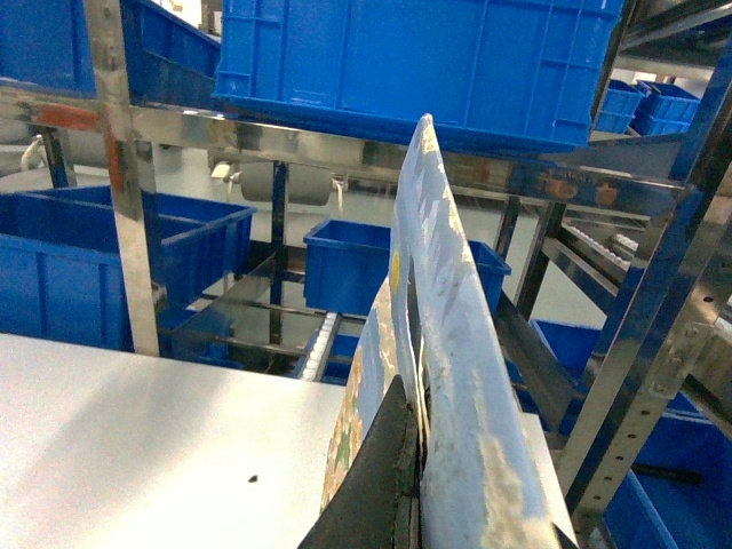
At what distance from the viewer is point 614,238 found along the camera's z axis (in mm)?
1322

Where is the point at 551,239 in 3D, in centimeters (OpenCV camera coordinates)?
(45.4, -11.2, 117.5)

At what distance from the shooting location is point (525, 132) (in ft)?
1.555

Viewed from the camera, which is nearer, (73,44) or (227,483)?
(227,483)

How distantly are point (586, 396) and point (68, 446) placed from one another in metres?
0.669

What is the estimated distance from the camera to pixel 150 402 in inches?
23.18

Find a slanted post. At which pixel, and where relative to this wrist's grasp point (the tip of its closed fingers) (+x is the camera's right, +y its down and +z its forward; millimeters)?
(641, 379), offset (372, 115, 551)

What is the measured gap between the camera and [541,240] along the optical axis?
1207 millimetres

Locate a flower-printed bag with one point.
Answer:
[440, 344]

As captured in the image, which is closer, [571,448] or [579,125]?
[579,125]

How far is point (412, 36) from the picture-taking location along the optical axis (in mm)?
464

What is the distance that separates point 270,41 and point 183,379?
44.4 centimetres

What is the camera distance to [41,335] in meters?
0.734

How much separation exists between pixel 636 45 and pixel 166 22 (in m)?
0.979

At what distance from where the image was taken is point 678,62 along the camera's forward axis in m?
1.077

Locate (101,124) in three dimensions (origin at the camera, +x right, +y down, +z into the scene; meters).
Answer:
(-0.306, -0.178, 0.506)

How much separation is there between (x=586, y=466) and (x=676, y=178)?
18.54 inches

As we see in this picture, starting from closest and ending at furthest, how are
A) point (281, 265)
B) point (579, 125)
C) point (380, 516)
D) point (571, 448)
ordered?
point (380, 516), point (579, 125), point (571, 448), point (281, 265)

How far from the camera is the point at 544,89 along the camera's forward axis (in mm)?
470
